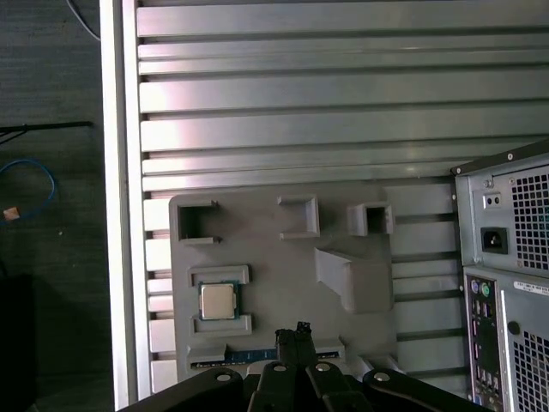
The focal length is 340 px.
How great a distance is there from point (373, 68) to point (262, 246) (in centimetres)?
22.3

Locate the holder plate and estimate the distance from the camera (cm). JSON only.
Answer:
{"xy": [283, 258], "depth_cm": 33.7}

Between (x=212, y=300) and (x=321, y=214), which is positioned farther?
(x=321, y=214)

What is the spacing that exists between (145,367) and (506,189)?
37.7 cm

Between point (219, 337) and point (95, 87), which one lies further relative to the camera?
point (95, 87)

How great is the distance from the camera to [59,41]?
120.1 cm

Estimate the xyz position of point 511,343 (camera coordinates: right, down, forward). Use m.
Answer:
(0.198, 0.112, 0.280)

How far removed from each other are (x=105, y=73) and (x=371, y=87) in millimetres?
276

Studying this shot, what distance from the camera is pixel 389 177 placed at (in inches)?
13.91

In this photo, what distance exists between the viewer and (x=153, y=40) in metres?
0.352

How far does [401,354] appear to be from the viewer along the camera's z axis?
1.131 feet

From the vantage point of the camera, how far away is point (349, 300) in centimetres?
20.0

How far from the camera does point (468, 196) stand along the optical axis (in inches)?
13.56

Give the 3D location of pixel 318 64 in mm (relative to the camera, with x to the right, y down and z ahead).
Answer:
(46, -153, 355)

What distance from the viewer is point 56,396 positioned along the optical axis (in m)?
1.126

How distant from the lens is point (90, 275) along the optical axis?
3.785 feet

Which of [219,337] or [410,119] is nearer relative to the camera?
[219,337]

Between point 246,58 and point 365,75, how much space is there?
12.7 centimetres
